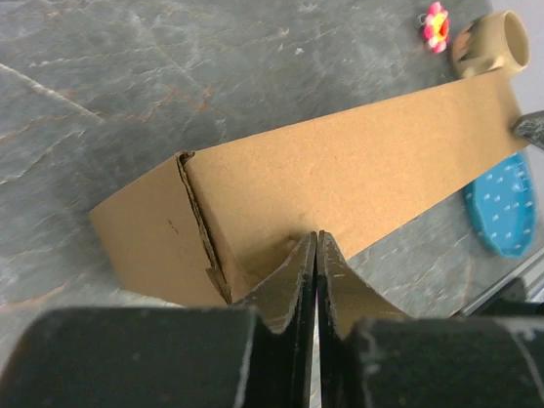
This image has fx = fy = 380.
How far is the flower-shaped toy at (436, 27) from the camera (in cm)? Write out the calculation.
Actual size: about 6.7 cm
Endpoints: (436, 2), (436, 52)
Size in pixels = 52 - 2 = 50 px
Distance from the camera = focal length * actual size / size in pixels = 380 * 6.7 / 50 = 50.9 cm
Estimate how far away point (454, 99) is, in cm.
23.0
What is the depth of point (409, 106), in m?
0.199
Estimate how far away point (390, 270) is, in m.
0.439
